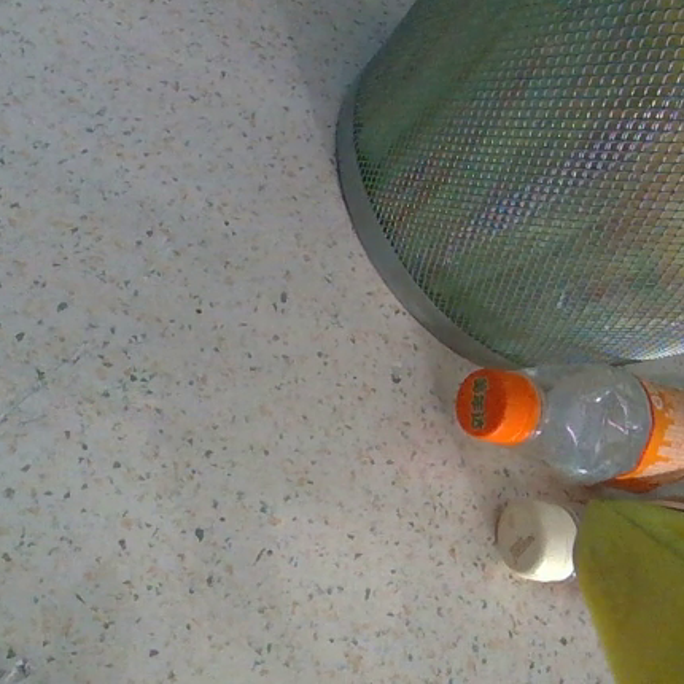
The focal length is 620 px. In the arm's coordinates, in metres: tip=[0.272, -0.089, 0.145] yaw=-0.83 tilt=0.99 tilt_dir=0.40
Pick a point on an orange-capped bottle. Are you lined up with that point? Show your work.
Orange-capped bottle: pixel (595, 427)
Going straight down, the gripper lands at: (83, 559)
Error right in the picture ≈ 0.198 m
Error up in the picture ≈ 0.056 m
Picture right, in the arm's axes = (cos(yaw), sin(yaw)) = (cos(-0.83), sin(-0.83)) = (0.675, -0.738)
Picture up, in the arm's axes = (-sin(yaw), cos(yaw)) = (0.738, 0.675)
Move = error right × picture right + error up × picture up = 0.198 × (0.675, -0.738) + 0.056 × (0.738, 0.675) = (0.175, -0.108) m
Target = tip + move = (0.272, -0.089) + (0.175, -0.108) = (0.447, -0.197) m
Distance to move = √(0.175² + (-0.108)²) = 0.206 m
Lined up (within 0.02 m)? 0.206 ≥ 0.02, so no
